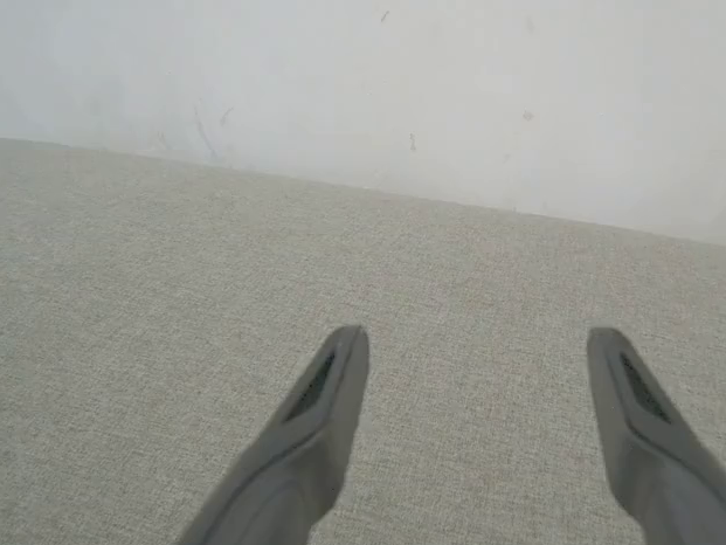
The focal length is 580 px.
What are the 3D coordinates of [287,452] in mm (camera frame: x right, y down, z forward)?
(-10, 25, 84)

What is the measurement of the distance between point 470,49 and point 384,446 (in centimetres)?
41.7

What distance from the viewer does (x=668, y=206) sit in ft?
1.820

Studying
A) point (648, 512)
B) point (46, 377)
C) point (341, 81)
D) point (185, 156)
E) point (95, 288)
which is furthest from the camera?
point (185, 156)

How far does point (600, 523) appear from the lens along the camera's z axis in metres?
0.231

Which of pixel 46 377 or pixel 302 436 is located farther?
pixel 46 377

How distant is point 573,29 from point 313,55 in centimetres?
26.7

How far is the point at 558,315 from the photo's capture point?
341 mm

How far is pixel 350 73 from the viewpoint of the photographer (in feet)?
2.006

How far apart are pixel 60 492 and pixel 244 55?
1.636ft

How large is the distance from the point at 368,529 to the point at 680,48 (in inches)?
18.68

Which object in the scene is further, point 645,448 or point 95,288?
point 95,288

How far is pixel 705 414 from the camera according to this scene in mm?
270

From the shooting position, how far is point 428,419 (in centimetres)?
28.1

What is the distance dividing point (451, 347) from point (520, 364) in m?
0.040

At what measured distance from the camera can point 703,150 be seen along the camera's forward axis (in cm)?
51.0

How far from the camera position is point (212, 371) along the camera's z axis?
317 millimetres

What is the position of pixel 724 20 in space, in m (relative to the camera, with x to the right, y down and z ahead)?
(0.308, -0.220, 0.444)

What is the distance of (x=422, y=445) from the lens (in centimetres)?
26.9

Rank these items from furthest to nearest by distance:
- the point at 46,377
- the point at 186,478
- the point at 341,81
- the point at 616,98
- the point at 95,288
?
the point at 341,81, the point at 616,98, the point at 95,288, the point at 46,377, the point at 186,478

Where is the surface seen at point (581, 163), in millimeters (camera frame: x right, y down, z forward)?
(224, -114, 566)

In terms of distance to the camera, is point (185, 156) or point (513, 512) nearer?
point (513, 512)

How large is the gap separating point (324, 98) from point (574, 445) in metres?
0.487
